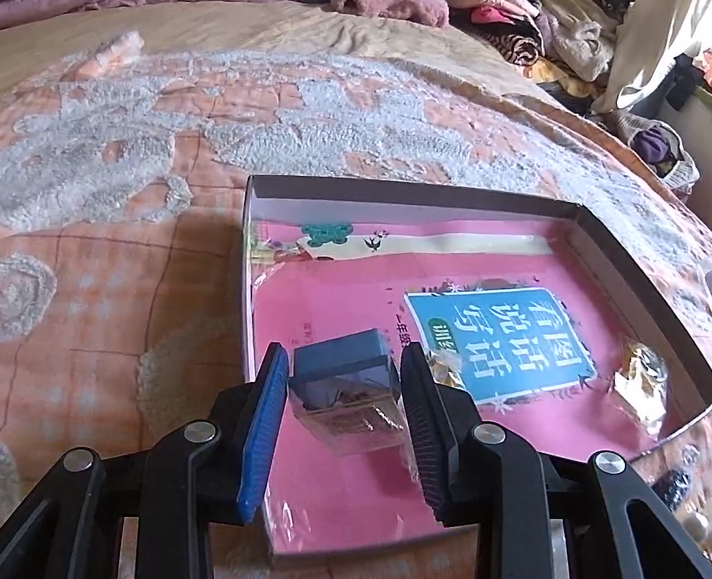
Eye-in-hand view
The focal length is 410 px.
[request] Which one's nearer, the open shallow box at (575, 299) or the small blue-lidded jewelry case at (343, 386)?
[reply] The small blue-lidded jewelry case.
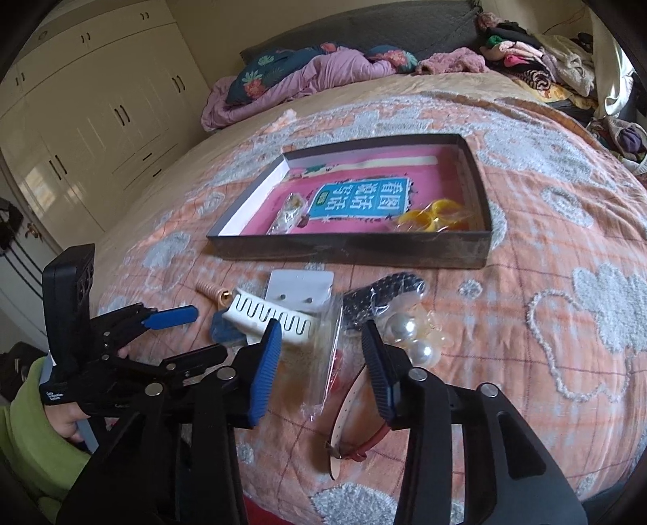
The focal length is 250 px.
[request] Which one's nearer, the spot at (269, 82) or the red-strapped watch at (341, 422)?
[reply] The red-strapped watch at (341, 422).
